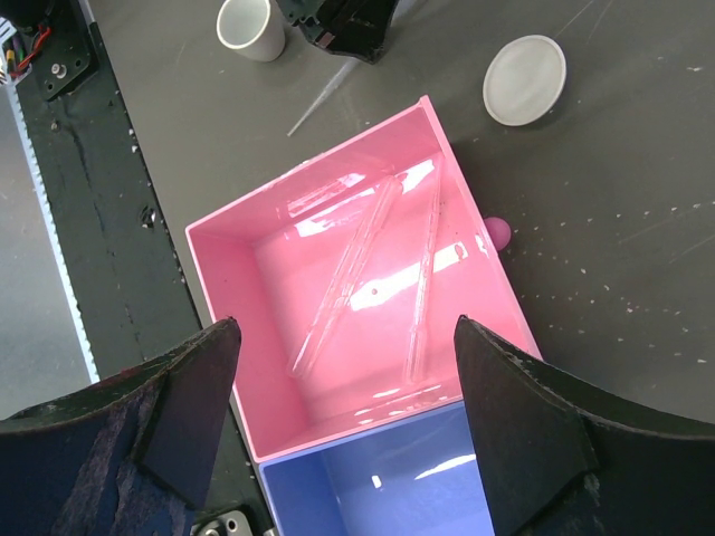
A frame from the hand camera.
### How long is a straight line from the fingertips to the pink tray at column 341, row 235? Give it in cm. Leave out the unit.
17.0

